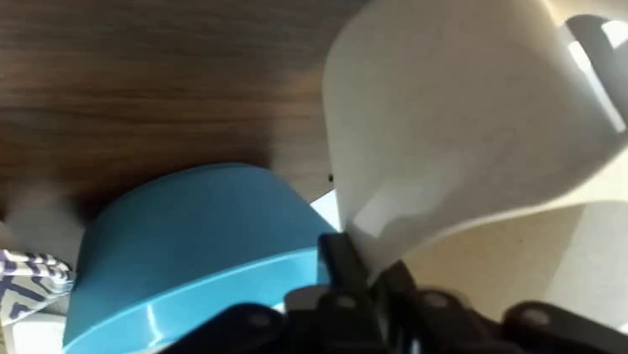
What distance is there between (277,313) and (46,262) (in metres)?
0.172

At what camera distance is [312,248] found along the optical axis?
29.3 centimetres

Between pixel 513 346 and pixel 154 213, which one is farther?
pixel 154 213

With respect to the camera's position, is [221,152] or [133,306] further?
[221,152]

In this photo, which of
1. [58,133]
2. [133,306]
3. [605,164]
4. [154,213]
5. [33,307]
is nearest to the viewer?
[605,164]

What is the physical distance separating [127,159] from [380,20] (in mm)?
154

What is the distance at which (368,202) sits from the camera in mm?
157

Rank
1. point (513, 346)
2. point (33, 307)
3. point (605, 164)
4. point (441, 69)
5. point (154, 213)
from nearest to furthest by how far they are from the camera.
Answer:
point (513, 346) < point (605, 164) < point (441, 69) < point (154, 213) < point (33, 307)

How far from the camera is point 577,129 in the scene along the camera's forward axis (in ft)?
0.455

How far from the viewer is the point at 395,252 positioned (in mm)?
145

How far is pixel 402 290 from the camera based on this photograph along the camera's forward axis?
5.45 inches

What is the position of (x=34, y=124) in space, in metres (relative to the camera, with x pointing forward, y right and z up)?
(0.224, -0.105, 0.020)

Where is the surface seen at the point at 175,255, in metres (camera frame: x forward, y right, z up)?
(0.273, -0.062, -0.036)

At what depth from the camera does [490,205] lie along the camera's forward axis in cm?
13.2

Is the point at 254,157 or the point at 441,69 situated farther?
the point at 254,157

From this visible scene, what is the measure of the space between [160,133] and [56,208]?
0.076 meters

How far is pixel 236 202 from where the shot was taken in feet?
0.990

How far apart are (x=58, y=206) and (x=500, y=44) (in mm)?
229

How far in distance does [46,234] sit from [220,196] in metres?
0.105

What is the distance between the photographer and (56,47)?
0.619 ft

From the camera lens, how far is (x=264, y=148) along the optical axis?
331 mm

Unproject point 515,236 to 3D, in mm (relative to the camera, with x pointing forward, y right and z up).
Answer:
(194, 60, -18)

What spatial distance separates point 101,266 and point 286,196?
0.101m
